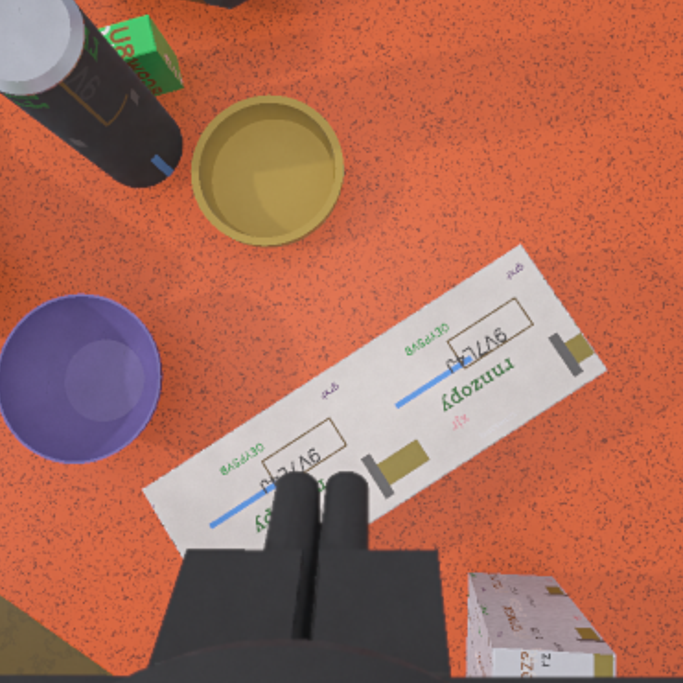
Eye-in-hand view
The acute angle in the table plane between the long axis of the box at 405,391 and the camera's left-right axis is 33 deg.
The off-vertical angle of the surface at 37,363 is 39 deg.
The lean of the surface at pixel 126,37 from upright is 90 deg.
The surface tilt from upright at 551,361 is 90 deg.
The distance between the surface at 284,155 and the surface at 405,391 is 7 inches.
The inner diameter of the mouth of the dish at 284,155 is 3 inches.
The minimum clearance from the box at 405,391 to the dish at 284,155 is 3 inches.
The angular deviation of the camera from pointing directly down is 9 deg.
